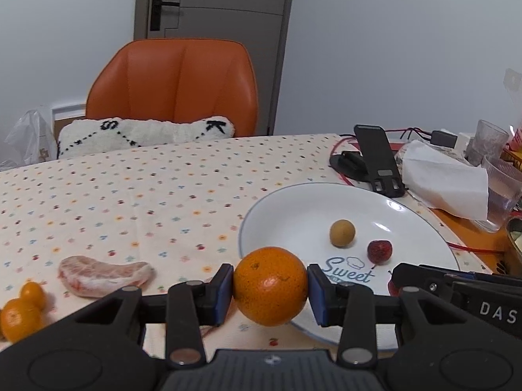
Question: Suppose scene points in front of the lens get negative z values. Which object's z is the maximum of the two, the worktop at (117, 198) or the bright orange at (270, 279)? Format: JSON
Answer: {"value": "the bright orange"}

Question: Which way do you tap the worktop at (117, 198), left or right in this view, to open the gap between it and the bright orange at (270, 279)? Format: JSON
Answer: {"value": "left"}

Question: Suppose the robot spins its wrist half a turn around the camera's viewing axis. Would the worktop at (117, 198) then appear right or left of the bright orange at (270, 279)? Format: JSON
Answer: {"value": "right"}

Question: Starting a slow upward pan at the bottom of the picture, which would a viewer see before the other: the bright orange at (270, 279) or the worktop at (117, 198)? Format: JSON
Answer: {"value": "the bright orange"}

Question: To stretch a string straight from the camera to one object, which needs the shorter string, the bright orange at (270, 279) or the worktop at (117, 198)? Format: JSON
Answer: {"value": "the bright orange"}

